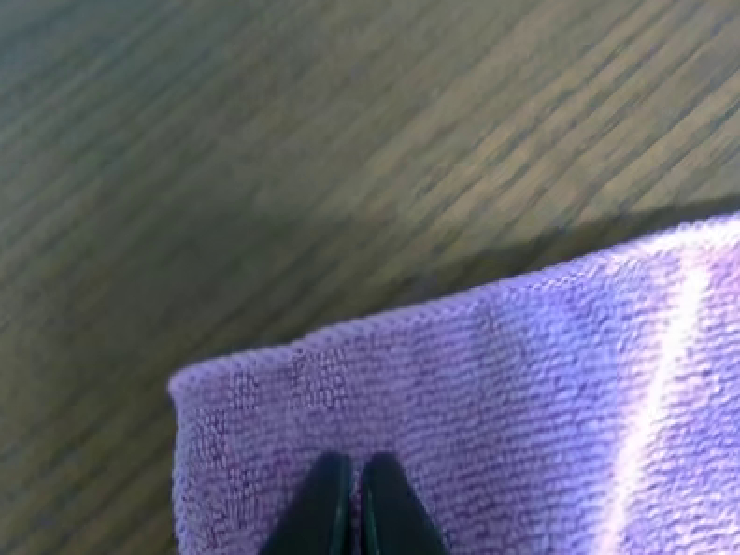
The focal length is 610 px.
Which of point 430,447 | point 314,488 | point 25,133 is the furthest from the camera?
point 25,133

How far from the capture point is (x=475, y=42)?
13.3cm

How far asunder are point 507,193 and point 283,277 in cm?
4.9

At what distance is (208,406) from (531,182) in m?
0.08

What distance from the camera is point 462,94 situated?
0.13 m

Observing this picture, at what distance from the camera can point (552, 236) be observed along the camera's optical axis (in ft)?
0.40

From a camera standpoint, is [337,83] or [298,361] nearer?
[298,361]

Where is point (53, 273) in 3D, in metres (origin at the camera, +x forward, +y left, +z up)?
(0.120, 0.064, 0.001)

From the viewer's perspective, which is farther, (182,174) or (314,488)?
(182,174)

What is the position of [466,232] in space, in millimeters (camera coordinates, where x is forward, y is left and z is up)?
(123, -19, 9)

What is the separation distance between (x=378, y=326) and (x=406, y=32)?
0.07 meters

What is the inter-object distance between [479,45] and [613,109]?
0.03m

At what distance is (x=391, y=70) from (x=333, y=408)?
7.3 centimetres

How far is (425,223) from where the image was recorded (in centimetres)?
12.3

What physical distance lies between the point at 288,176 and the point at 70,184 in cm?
4.6

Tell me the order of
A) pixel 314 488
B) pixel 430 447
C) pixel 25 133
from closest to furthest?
pixel 314 488
pixel 430 447
pixel 25 133

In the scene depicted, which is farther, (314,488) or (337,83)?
(337,83)

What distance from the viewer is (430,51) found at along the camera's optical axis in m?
0.13

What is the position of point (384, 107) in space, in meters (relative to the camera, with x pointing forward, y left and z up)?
(0.129, -0.003, 0.036)

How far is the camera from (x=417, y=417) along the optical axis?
107mm

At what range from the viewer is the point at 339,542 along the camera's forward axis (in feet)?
0.23

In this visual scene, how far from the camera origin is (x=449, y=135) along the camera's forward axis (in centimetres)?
12.7

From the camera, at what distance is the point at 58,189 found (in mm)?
124
